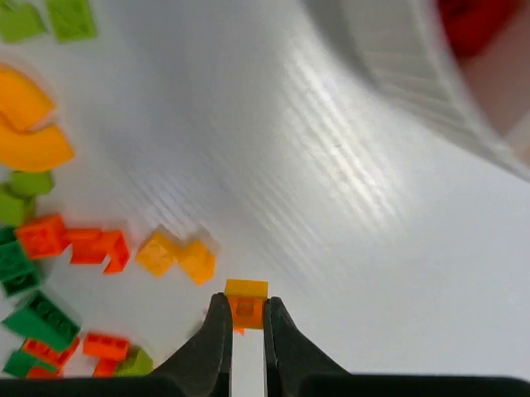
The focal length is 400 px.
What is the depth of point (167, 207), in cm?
19.0
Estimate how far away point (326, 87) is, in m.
0.168
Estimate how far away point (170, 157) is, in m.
0.179
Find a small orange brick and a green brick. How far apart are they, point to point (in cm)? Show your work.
Small orange brick: pixel (103, 346), depth ≈ 22.0 cm
Green brick: pixel (70, 13), depth ≈ 15.2 cm
Offset across the image ≈ 14.6 cm
Depth offset = 22.0 - 15.2 = 6.8 cm
Distance = sqrt(offset across the image^2 + depth offset^2) = sqrt(14.6^2 + 6.8^2) = 16.1 cm
